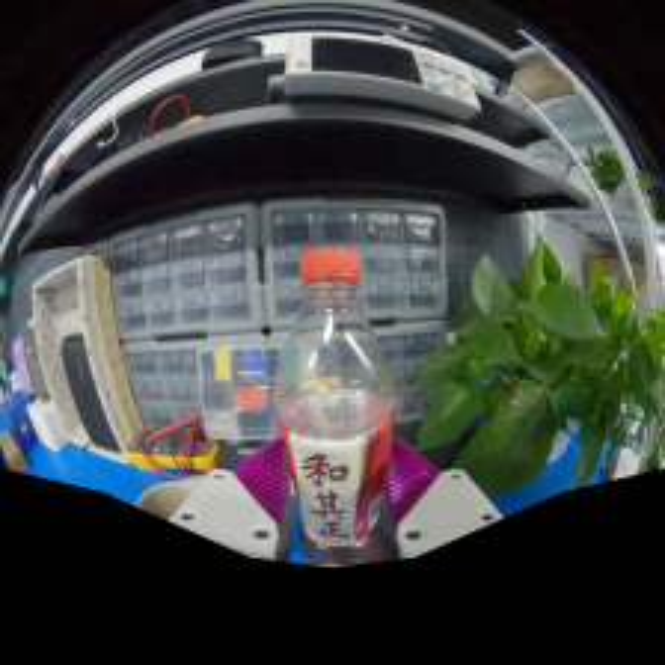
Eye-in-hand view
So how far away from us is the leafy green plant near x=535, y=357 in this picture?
about 21.1 cm
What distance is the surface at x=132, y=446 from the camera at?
about 28.8 cm
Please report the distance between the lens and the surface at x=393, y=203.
about 33.8 cm
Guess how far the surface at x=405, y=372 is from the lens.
about 40.4 cm
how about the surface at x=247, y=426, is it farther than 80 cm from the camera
no
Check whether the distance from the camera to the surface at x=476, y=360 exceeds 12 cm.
yes
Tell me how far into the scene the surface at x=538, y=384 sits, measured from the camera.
about 17.2 cm
